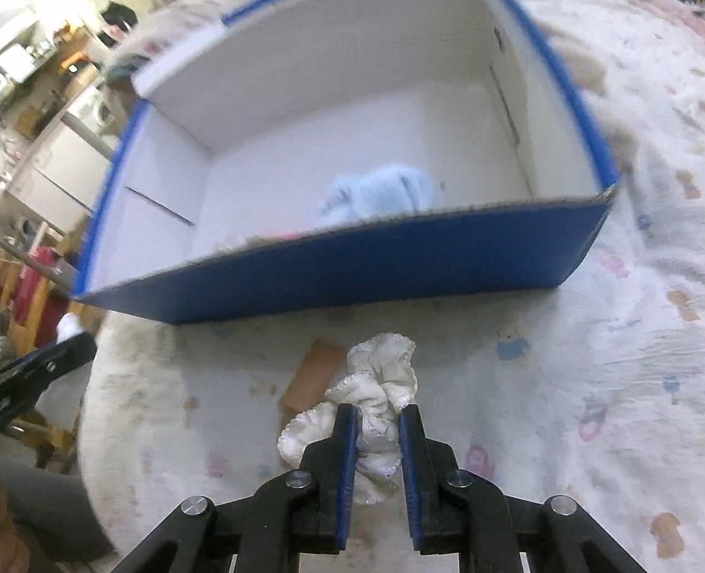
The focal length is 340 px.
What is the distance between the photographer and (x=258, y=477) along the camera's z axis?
0.627 ft

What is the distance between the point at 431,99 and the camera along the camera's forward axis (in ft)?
0.853

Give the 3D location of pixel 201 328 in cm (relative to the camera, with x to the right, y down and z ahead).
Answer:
(-13.4, 3.4, 27.6)

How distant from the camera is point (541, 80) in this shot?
11.7cm

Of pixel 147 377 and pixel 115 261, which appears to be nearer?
pixel 115 261

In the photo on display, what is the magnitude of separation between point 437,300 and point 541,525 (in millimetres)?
162

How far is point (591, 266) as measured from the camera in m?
0.176

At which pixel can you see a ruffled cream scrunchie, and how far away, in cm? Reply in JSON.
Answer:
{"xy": [381, 383], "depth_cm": 12.3}

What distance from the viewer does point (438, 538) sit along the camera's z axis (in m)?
0.055

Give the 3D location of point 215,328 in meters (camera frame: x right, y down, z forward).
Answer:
(-0.117, 0.033, 0.270)

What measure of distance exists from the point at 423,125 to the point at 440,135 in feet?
0.064

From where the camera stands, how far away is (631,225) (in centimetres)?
17.5

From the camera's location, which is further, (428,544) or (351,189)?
(351,189)

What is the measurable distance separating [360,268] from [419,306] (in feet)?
0.240

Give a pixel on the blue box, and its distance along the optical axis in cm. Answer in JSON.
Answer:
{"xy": [326, 279], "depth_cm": 16.7}

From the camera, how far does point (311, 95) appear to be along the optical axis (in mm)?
302

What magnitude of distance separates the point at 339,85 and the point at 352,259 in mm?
241

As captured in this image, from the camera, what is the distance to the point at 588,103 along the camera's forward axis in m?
0.167

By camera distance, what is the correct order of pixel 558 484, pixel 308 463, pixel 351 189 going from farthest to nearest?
pixel 351 189
pixel 558 484
pixel 308 463
